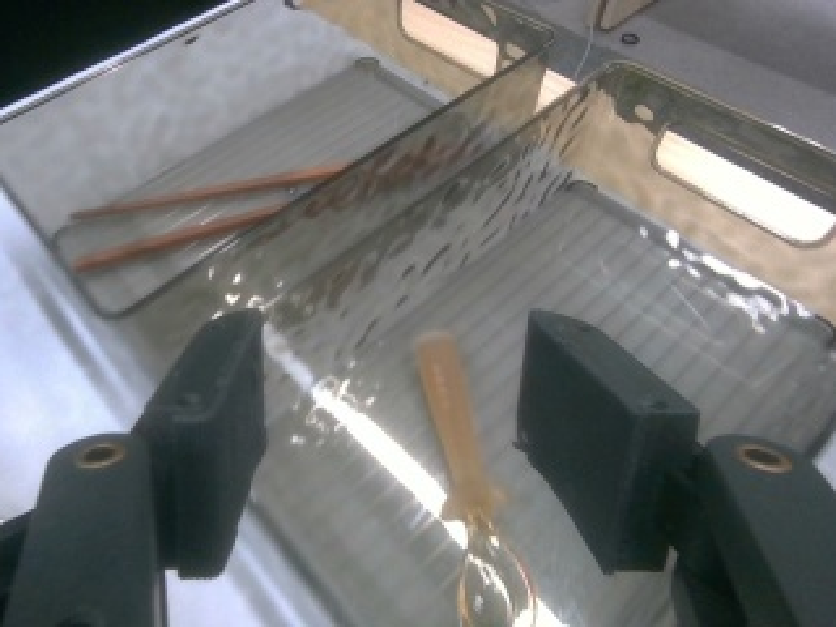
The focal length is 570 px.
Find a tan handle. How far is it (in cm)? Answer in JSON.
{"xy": [474, 500], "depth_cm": 23.3}
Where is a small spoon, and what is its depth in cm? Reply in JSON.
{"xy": [495, 586], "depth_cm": 21.6}
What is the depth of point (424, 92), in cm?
38.9
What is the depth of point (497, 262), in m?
0.301
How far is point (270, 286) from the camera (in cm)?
25.3
